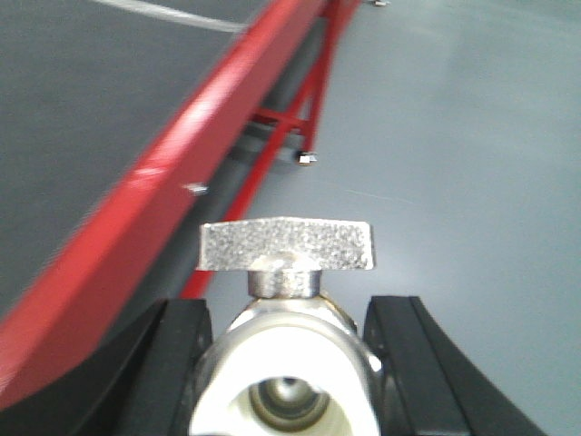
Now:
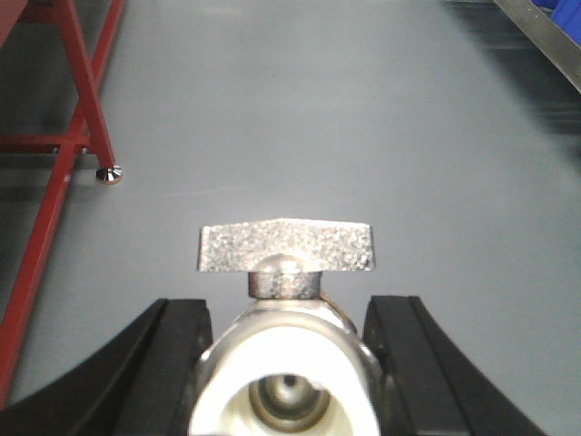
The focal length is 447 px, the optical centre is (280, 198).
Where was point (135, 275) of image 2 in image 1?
hidden
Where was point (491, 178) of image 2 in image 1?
out of view
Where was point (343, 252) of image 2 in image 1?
moved
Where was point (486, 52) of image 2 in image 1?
out of view
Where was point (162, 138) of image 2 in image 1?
[359, 138]
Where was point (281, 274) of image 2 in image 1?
moved
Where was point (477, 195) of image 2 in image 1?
out of view
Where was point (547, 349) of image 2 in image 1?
out of view
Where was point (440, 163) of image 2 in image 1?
out of view
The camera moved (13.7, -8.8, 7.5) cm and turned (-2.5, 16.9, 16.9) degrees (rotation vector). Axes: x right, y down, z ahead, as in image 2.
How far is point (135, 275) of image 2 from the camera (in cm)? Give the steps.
In image 1: hidden, so can't triangulate
Estimated depth ≈ 124.1 cm
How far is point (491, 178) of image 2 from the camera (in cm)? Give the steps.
In image 1: out of view, so can't triangulate
Estimated depth ≈ 167.9 cm
